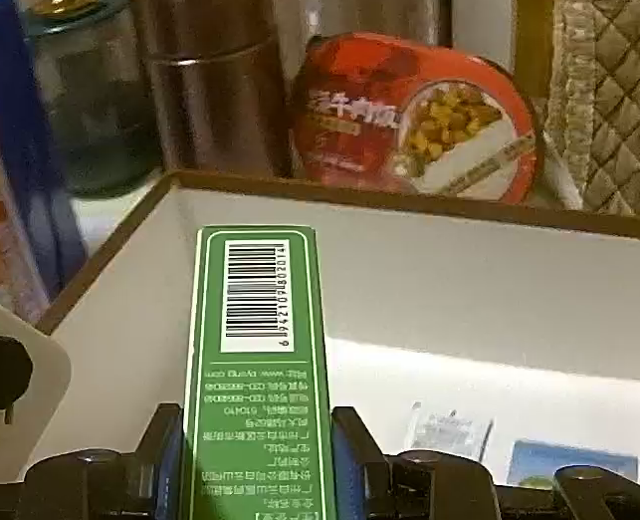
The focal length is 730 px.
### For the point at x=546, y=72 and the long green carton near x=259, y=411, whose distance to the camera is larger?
It's the point at x=546, y=72.

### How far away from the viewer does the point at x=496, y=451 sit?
Around 0.396 m.

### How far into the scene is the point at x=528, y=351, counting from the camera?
Around 0.430 m.

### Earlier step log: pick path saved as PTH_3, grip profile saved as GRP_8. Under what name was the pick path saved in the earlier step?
The pick path was saved as PTH_3.

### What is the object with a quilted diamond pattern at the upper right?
It is a piece of tan quilted fabric.

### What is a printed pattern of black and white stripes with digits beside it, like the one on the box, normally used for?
Scanning to identify a product

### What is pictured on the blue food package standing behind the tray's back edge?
The package is red, not blue; it pictures food.

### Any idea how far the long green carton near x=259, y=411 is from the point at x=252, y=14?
Roughly 0.441 m in a straight line.

